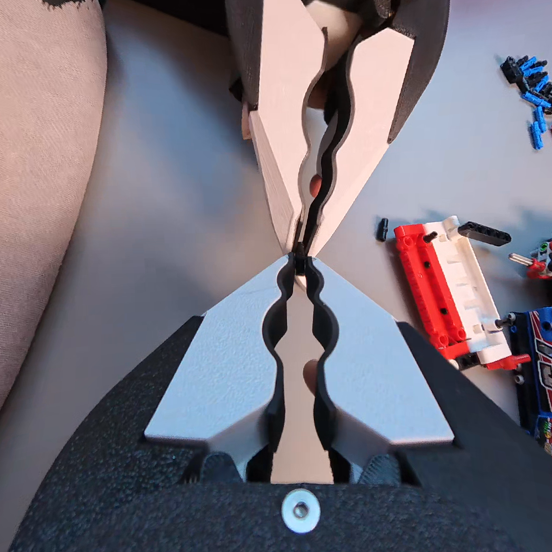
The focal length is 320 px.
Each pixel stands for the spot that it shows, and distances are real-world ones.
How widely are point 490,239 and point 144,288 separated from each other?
8.74 inches

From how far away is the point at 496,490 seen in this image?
51mm

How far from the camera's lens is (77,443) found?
65 mm

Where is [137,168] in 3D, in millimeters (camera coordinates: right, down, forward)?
(-85, -67, 212)

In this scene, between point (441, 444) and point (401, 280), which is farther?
point (401, 280)

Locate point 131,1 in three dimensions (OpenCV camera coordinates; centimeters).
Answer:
(-10.3, -19.8, 25.0)

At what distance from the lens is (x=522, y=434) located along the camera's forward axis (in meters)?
0.06

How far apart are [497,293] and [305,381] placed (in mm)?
149

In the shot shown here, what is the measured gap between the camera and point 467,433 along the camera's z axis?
2.37 inches

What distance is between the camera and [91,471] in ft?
0.20

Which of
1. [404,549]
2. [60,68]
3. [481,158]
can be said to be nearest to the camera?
[404,549]

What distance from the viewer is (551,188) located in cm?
23.8

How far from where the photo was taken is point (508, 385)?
189 millimetres

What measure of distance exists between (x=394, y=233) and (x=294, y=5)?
0.430 feet

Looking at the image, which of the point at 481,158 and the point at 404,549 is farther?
the point at 481,158

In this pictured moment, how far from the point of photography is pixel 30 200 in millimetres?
171

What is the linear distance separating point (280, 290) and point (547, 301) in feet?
0.71

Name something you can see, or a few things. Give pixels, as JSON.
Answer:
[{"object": "pin", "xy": [300, 258]}]
